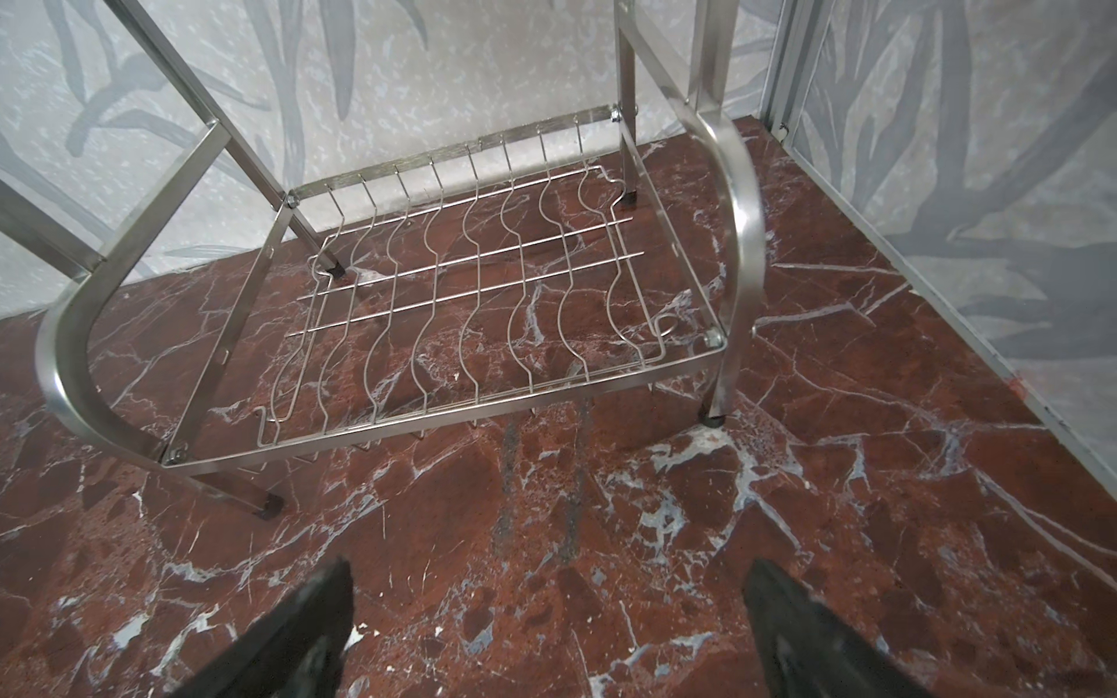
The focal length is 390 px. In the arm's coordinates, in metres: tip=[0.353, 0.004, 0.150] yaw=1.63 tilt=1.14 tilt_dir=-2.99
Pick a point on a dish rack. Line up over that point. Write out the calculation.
Dish rack: at (416, 347)
Going straight down, the gripper lands at: (600, 633)
Offset right in the picture: about -0.141 m
Offset up in the picture: about 0.192 m
Picture right, in the arm's axes = (cos(yaw), sin(yaw)) = (cos(1.63), sin(1.63)) = (-0.059, 0.998)
Picture up, in the arm's axes = (-sin(yaw), cos(yaw)) = (-0.998, -0.059)
Move = offset right * picture right + offset up * picture up = -0.141 * (-0.059, 0.998) + 0.192 * (-0.998, -0.059) = (-0.183, -0.152) m
New position = tip + move = (0.353, 0.004) + (-0.183, -0.152) = (0.170, -0.148) m
Length of the move = sqrt((-0.183)^2 + (-0.152)^2) = 0.238 m
Lined up to begin with (within 0.02 m)? 0.238 >= 0.02, so no
